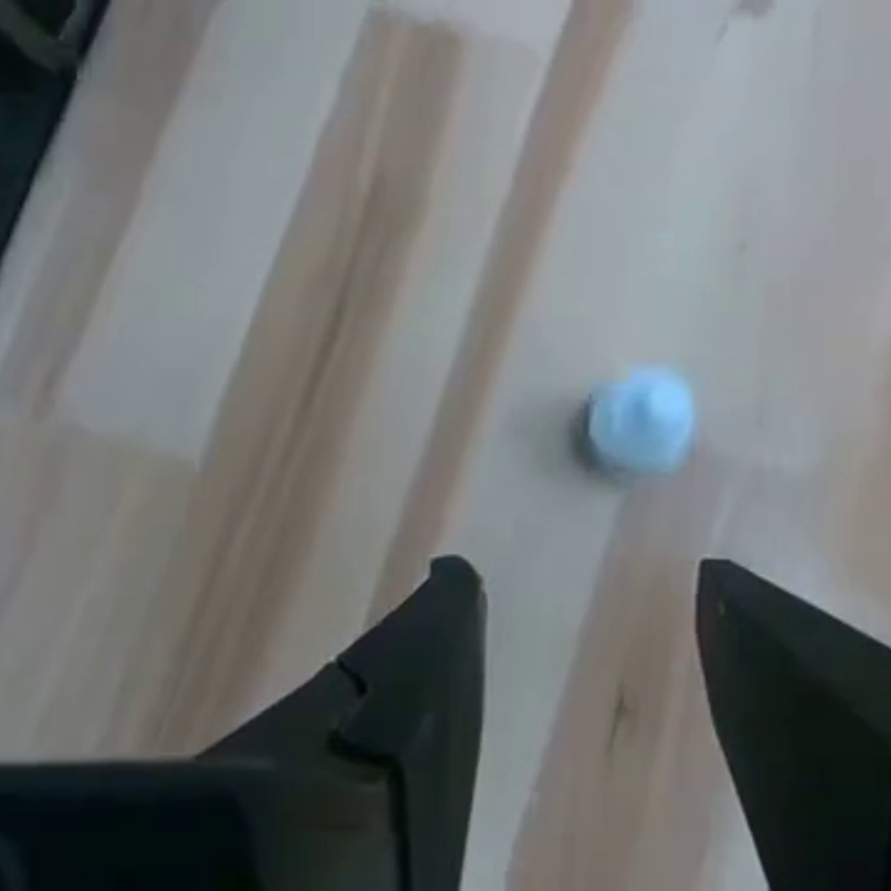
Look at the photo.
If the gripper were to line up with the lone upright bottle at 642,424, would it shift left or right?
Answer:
It's right for the lone upright bottle at 642,424.
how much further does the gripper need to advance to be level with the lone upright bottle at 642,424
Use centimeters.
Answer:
3.0 cm from the fingertips.
